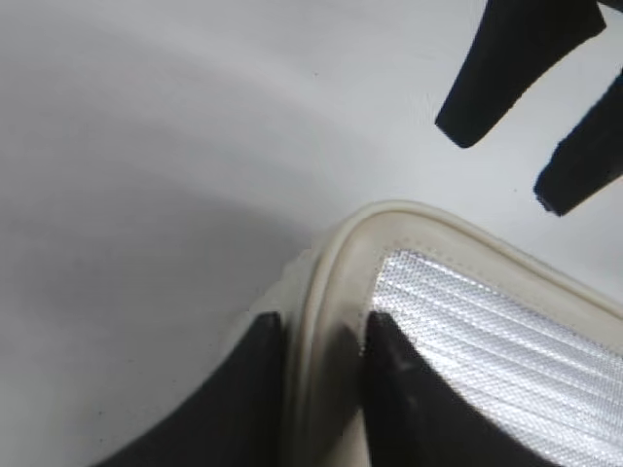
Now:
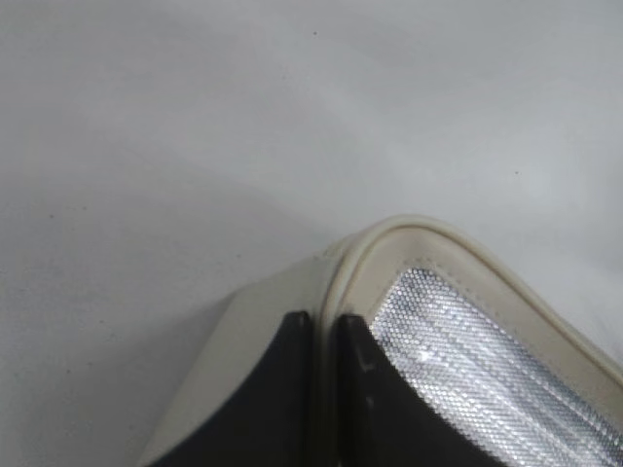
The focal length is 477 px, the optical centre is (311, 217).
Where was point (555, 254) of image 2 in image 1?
[568, 262]
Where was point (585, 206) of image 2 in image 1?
[591, 214]
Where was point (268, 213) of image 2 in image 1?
[288, 241]
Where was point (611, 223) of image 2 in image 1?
[618, 228]
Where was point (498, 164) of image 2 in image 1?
[503, 180]
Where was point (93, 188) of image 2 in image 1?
[123, 229]
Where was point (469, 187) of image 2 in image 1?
[478, 203]
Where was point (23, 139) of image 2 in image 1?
[55, 188]
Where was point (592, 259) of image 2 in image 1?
[604, 264]
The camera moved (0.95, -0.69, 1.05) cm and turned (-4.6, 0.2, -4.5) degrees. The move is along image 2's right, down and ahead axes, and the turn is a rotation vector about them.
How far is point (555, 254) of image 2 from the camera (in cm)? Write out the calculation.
Match in image 1: (568, 262)
Lens distortion: small
With the camera's turn undone = (568, 262) rotated by (4.6, -0.2, 4.5) degrees = (562, 243)
Parallax in y = 243 − 254 = -11 px
Pixels from centre = 243 − 217 = 26 px
Depth = (focal length × move down − pixels from centre × move ahead) ÷ parallax = (477 × (-0.69) − 26 × 1.05) ÷ (-11) = (-329.13 − 27.3) ÷ (-11) = -356.43 ÷ (-11) = 32.4 cm
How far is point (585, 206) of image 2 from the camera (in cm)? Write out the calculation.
Match in image 1: (591, 214)
Lens distortion: small
With the camera's turn undone = (591, 214) rotated by (4.6, -0.2, 4.5) degrees = (590, 198)
Parallax in y = 198 − 206 = -8 px, too small to triangulate
Depth by eye ≈ 33.5 cm
